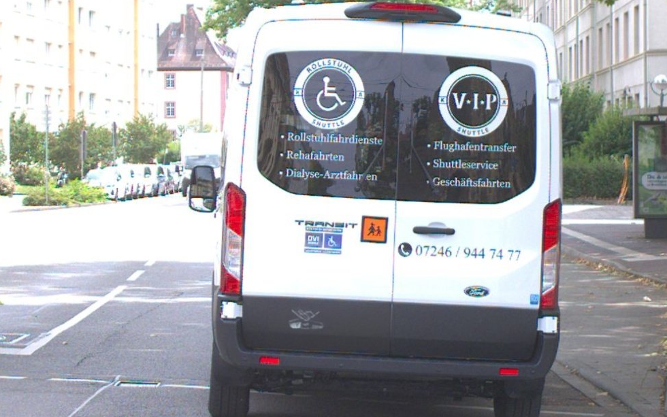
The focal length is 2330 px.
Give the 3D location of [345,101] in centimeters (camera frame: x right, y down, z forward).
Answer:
(6, -58, 1270)

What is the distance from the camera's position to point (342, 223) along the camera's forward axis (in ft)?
41.6

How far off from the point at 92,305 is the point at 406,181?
44.3ft

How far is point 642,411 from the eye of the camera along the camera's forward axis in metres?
15.7

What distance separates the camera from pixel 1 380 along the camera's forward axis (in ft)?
53.9

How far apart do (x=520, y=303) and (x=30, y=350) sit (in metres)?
7.38

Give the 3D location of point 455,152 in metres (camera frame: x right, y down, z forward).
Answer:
(0.66, -0.30, 12.68)

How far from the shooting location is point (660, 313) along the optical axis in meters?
26.7

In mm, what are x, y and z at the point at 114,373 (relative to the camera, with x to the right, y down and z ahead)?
(-1622, 1211, 17264)

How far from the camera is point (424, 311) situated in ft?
41.6

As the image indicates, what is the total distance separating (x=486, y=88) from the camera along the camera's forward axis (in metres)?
12.8

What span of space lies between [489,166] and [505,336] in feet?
3.02

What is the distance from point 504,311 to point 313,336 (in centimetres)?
105

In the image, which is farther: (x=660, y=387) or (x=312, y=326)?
(x=660, y=387)

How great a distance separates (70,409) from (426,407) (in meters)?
2.24

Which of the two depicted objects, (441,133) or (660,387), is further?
(660,387)

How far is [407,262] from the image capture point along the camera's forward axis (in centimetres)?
1268

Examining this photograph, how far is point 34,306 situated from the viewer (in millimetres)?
25516

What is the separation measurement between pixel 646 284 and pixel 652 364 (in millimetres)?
13790

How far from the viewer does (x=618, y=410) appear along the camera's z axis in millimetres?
15848
